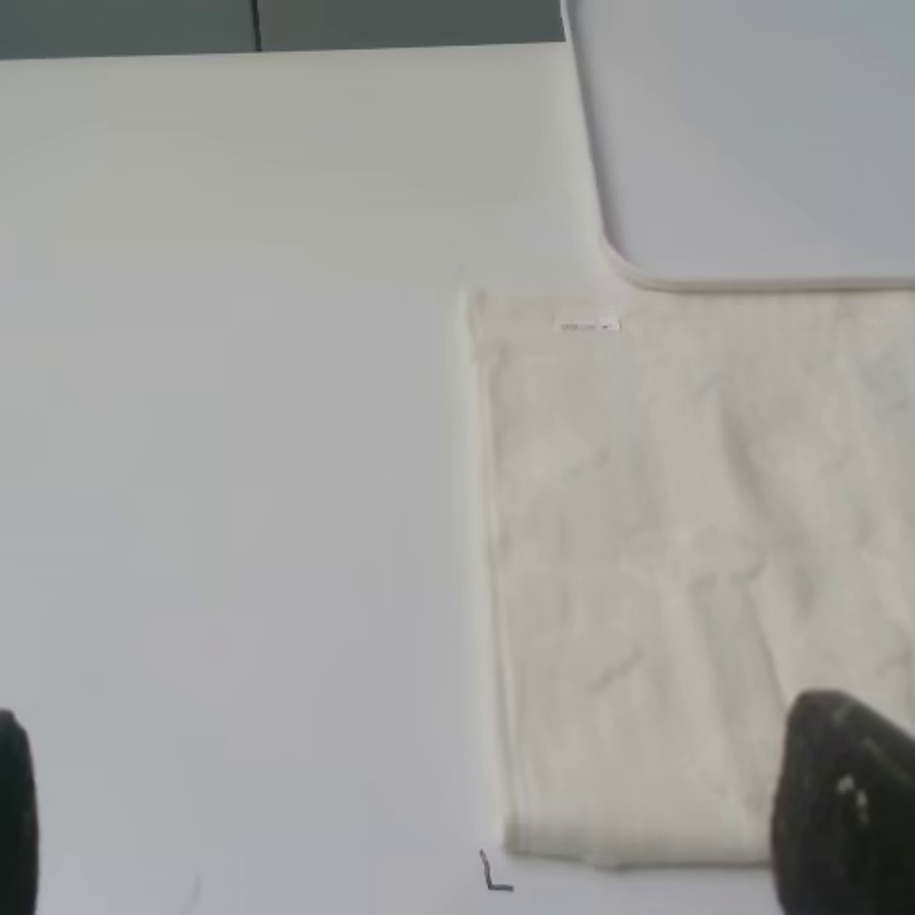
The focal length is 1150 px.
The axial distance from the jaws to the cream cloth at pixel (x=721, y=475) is 12.3 in.
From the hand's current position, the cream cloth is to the right.
